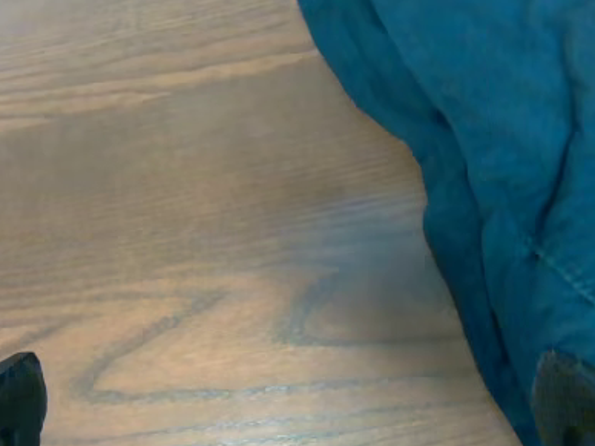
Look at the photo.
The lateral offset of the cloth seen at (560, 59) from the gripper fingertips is 7.5 inches right.
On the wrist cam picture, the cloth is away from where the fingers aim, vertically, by 0.9 inches up.
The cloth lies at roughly 13.7 inches from the camera.
